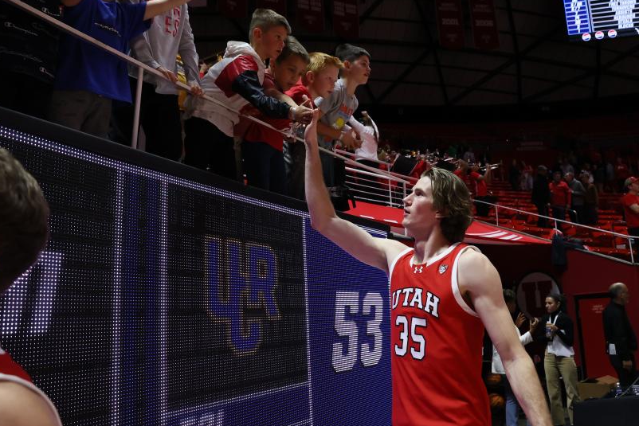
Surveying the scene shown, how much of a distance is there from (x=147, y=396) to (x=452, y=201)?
63.7 inches

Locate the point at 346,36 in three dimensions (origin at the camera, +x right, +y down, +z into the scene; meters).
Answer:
(0.76, -5.03, 16.81)

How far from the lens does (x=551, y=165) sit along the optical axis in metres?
24.9

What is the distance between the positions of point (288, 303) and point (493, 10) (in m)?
17.8

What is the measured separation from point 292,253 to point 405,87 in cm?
2260

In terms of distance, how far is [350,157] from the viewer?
24.0 feet

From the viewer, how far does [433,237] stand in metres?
2.81

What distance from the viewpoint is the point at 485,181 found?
13.5 metres

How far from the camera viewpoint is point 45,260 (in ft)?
6.94

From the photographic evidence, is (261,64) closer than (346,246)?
No

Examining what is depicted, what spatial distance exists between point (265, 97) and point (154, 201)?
3.60ft

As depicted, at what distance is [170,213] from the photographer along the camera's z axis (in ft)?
9.08

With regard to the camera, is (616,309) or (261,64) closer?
(261,64)

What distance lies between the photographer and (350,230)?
308 cm

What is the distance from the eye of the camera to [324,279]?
4111 millimetres

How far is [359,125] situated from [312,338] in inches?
119

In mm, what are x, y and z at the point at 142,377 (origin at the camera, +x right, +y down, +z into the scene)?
(-735, 681, 2453)

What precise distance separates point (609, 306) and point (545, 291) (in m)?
3.71

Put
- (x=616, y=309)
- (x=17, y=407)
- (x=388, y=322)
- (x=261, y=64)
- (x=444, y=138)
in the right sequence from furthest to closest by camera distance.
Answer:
(x=444, y=138) > (x=616, y=309) > (x=388, y=322) > (x=261, y=64) > (x=17, y=407)

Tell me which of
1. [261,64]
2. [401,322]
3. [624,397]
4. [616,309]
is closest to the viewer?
[401,322]

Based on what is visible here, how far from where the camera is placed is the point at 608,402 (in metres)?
6.79

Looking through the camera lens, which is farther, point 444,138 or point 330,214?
point 444,138

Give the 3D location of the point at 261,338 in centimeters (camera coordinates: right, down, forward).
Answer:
(-32, 70, 329)
